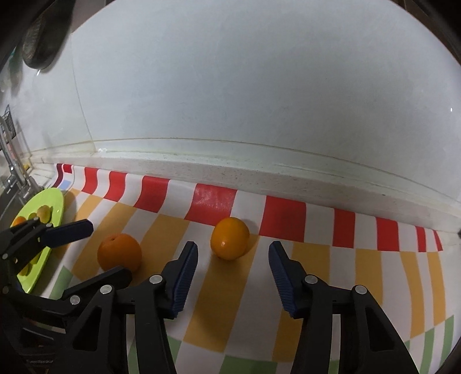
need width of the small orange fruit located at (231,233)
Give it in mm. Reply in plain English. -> Edge to edge, the small orange fruit located at (231,233) spans 30 millimetres.
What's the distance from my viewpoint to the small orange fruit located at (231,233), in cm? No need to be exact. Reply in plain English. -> The camera is separated from the small orange fruit located at (231,233) by 13 centimetres.
